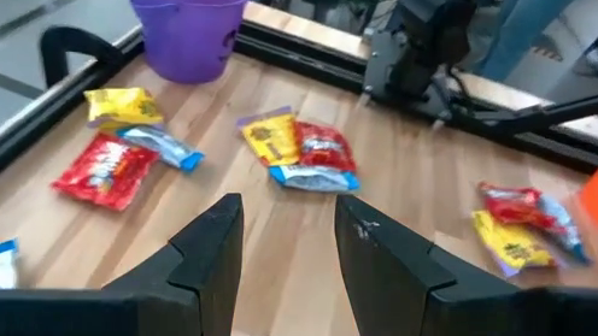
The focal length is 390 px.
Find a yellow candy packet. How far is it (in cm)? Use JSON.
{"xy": [268, 129], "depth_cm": 46.0}
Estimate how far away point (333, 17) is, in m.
2.486
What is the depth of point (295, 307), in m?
0.318
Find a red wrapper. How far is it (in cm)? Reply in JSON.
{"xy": [101, 180], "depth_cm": 36.0}
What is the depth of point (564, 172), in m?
0.526
